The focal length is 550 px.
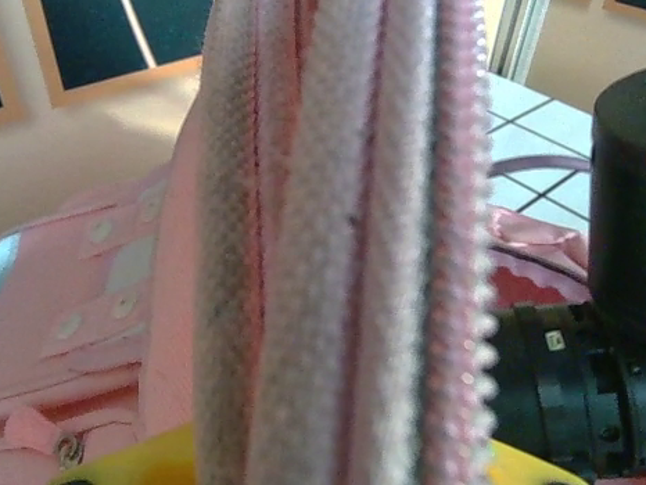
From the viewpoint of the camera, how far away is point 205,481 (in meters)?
0.060

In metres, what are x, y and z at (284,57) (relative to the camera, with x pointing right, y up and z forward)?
(-0.005, 0.024, 0.071)

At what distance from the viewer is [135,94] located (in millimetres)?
431

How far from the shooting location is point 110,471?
67mm

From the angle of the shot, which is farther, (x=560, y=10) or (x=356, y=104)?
(x=560, y=10)

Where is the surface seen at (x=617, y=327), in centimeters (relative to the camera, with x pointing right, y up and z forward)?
(7.9, -2.3, 15.0)

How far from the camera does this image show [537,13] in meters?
0.704

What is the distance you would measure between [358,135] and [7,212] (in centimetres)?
42.8

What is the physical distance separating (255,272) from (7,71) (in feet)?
1.246

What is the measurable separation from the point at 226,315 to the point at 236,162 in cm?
1.9

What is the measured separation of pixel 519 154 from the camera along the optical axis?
575 mm

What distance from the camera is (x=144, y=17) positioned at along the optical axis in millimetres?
404

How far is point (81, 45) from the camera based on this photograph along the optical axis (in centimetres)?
38.3

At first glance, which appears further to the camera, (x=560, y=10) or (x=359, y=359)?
(x=560, y=10)

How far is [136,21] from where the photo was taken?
1.318ft

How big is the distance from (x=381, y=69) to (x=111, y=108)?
1.353 feet

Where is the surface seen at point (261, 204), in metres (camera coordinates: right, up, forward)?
(-0.007, 0.005, 0.065)

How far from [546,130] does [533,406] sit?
0.530m

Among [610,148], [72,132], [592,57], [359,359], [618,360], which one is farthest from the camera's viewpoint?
[592,57]

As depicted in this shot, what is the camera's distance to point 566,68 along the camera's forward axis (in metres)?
0.718

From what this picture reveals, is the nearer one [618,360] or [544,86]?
[618,360]

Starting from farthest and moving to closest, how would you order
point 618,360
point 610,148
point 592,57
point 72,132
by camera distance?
point 592,57, point 72,132, point 618,360, point 610,148

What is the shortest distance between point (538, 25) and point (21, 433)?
73.3cm
